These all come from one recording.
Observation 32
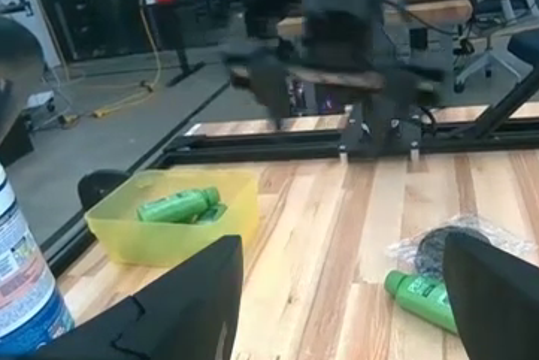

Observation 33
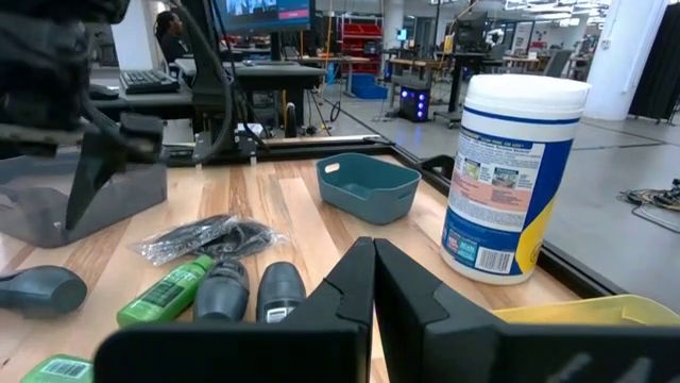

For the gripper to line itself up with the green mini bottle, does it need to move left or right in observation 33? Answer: left
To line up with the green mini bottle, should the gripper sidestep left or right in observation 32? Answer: right
